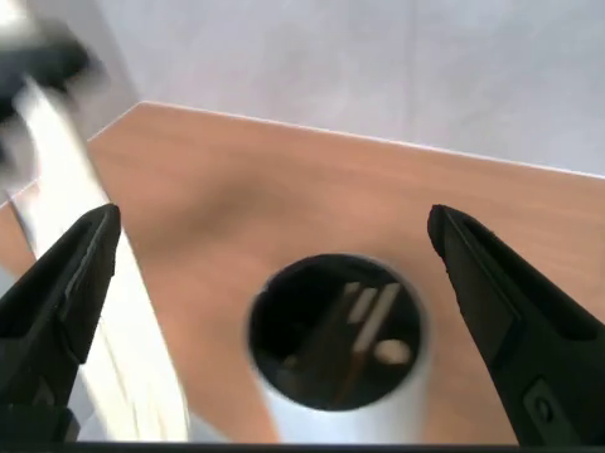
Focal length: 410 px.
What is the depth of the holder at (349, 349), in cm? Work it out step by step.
True span ≈ 14.1 cm
Endpoints: (248, 349), (430, 349)
Span in the image = 430 − 248 = 182 px
Distance = focal length × true span / span in the image = 410 × 14.1 / 182 = 31.8 cm
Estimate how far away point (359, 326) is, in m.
0.34
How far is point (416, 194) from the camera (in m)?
0.70
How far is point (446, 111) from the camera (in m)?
0.68
